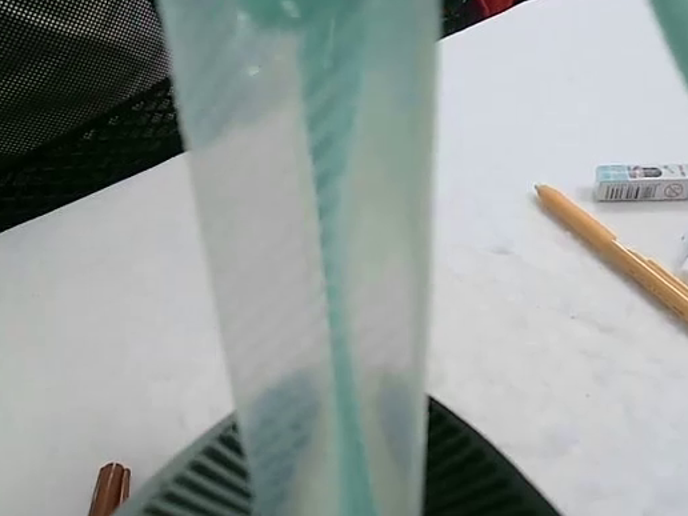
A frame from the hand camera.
| the small teal-printed box near x=650, y=183 depth value | 29.9 centimetres |
| the spot at pixel x=486, y=128 depth value | 35.5 centimetres |
| the spot at pixel x=116, y=356 depth value | 28.2 centimetres |
